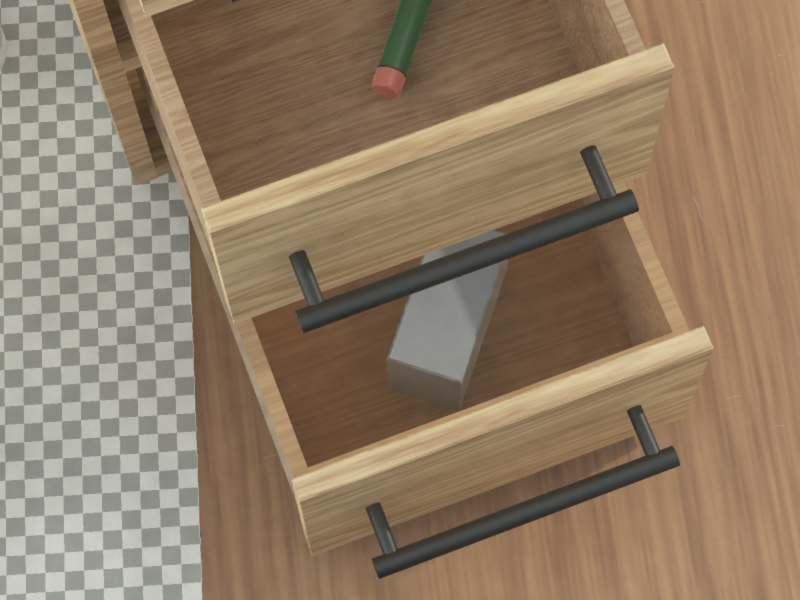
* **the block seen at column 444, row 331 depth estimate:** 116.2 centimeters
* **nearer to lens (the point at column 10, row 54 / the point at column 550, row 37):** the point at column 550, row 37
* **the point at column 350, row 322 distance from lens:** 122.5 centimeters
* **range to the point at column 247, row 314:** 106.8 centimeters
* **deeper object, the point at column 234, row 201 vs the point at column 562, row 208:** the point at column 562, row 208
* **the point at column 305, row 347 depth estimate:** 122.1 centimeters
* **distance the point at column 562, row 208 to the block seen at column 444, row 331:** 12.4 centimeters
